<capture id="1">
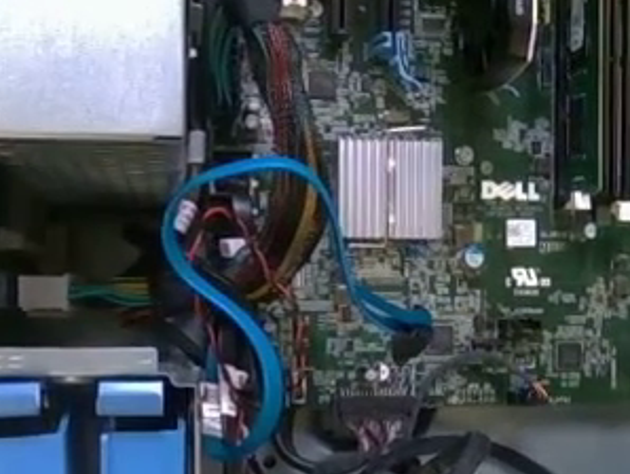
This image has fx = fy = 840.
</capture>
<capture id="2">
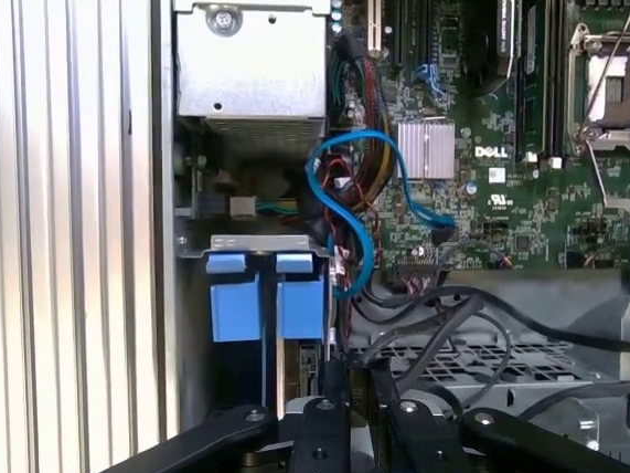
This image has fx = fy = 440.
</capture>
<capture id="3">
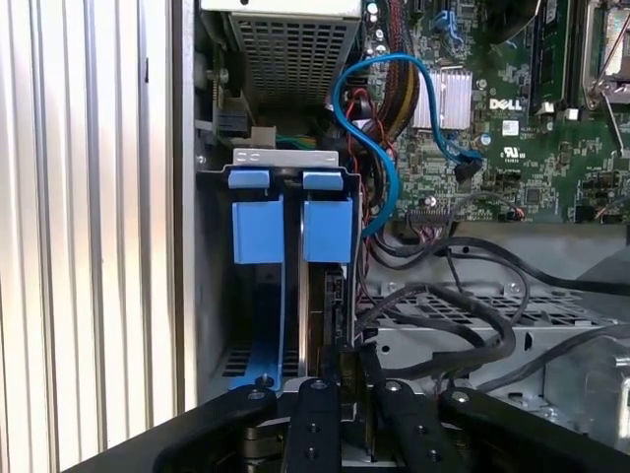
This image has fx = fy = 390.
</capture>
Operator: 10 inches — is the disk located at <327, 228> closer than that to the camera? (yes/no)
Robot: Yes.
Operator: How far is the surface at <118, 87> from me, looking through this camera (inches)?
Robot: 11.9 inches.
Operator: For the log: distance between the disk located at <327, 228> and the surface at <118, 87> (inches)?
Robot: 9.3 inches.
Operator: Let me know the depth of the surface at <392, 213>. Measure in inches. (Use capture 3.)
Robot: 12.1 inches.
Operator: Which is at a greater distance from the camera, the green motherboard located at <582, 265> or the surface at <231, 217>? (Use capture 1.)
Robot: The green motherboard located at <582, 265>.
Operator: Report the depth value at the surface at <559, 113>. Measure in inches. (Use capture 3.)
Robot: 11.4 inches.
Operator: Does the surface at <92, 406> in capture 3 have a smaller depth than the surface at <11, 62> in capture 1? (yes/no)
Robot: No.
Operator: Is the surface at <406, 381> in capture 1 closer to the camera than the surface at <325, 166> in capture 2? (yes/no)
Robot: No.
